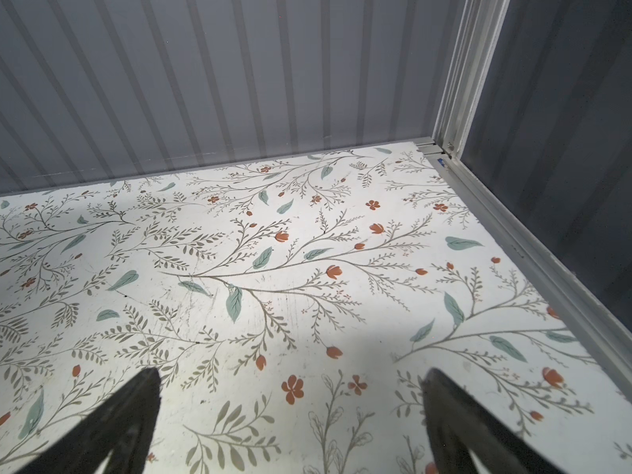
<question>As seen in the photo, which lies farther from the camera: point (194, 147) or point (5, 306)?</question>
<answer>point (194, 147)</answer>
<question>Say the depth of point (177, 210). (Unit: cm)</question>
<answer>33.6</answer>
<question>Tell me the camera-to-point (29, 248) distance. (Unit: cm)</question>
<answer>29.6</answer>
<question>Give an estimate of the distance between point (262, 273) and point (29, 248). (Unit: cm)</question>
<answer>30.1</answer>
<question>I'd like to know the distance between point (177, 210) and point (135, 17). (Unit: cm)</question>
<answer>23.4</answer>
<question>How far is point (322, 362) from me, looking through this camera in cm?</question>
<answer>20.3</answer>
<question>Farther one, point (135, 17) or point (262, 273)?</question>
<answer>point (135, 17)</answer>
